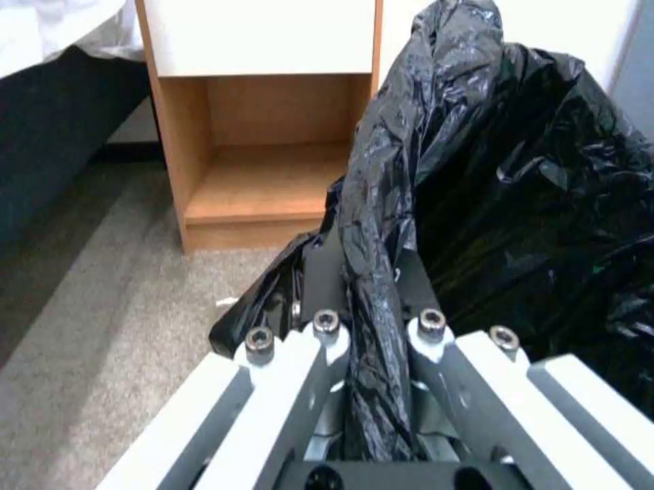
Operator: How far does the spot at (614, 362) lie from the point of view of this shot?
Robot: approx. 192 millimeters
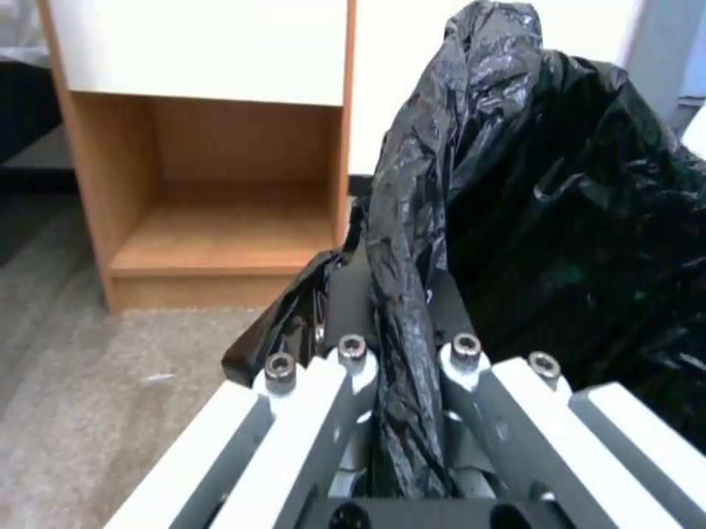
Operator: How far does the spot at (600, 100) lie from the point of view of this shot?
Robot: approx. 164 millimeters
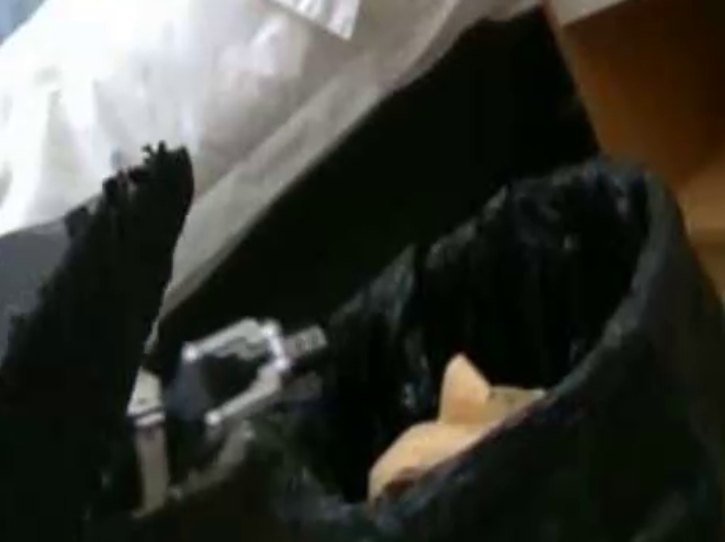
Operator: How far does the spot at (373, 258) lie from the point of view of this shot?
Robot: approx. 854 millimeters
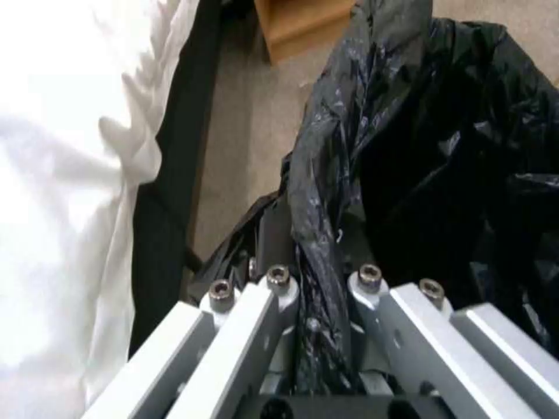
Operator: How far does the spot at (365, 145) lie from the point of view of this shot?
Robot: approx. 126 millimeters
